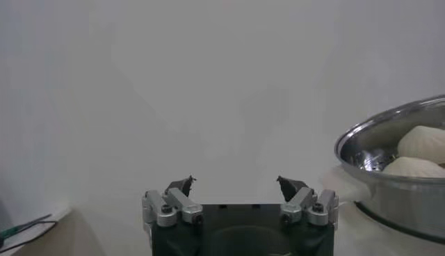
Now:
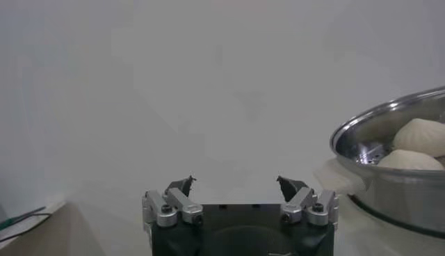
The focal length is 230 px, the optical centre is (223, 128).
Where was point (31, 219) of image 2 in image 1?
[37, 227]
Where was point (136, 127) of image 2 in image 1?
[141, 135]
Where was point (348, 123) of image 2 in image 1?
[351, 130]
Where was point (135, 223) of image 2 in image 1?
[140, 231]
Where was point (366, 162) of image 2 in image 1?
[370, 169]
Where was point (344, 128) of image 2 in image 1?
[348, 135]
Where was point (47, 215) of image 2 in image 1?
[53, 222]
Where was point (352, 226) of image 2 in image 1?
[358, 233]
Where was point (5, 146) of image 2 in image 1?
[12, 154]
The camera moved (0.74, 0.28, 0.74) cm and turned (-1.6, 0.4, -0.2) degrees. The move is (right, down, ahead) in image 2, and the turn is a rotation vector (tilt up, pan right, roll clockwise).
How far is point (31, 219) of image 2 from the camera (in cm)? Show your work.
In image 1: (37, 227)
Lens distortion: small
Corrected for the turn = (37, 227) rotated by (1.6, -0.4, 0.2) degrees = (36, 219)
Disparity in x = 36 - 31 = 5 px, too small to triangulate
Estimated depth ≈ 54.7 cm
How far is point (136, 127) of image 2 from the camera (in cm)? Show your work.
In image 1: (141, 135)
Lens distortion: small
Corrected for the turn = (141, 135) rotated by (1.6, -0.4, 0.2) degrees = (139, 128)
Disparity in x = 139 - 136 = 3 px, too small to triangulate
Estimated depth ≈ 60.4 cm
